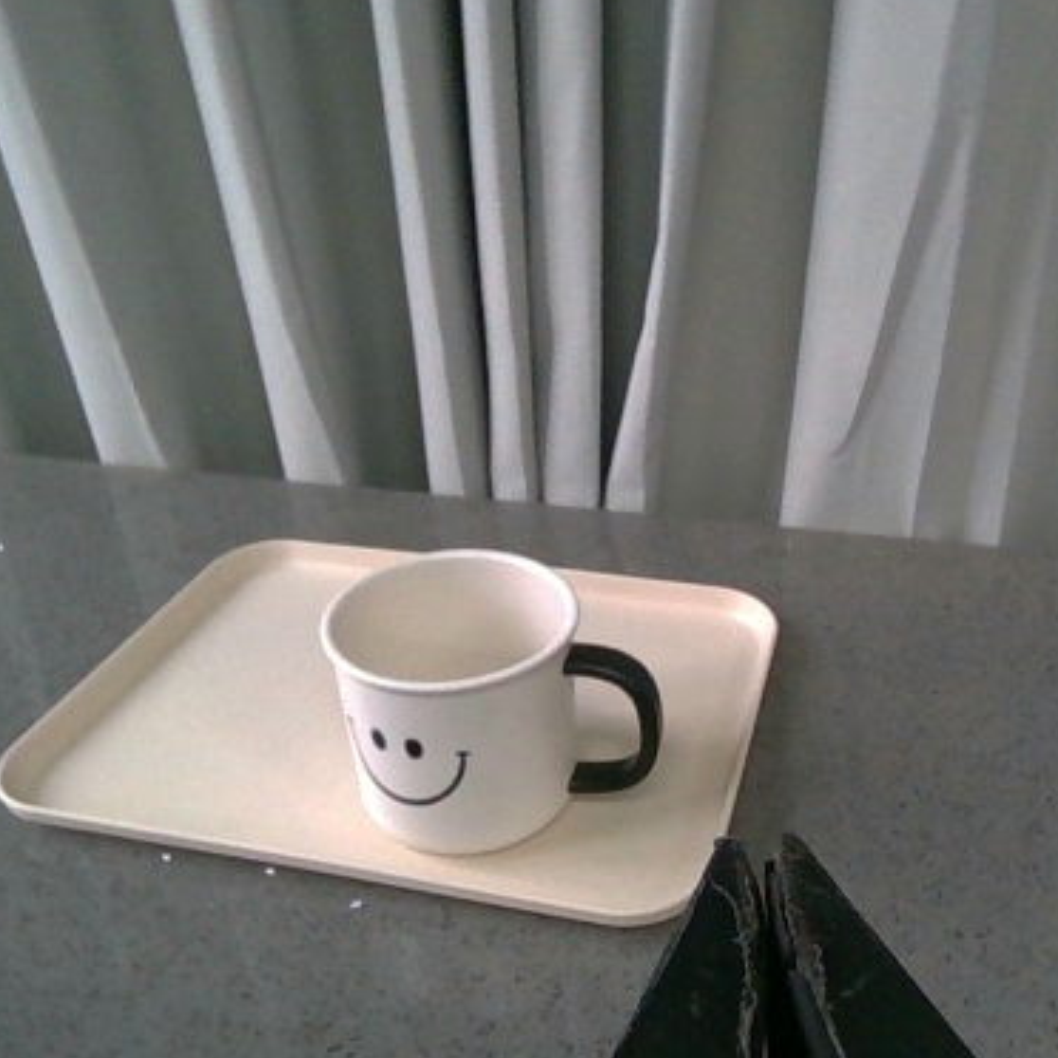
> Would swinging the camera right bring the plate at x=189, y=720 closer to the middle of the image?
no
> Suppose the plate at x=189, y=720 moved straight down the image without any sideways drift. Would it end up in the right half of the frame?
no
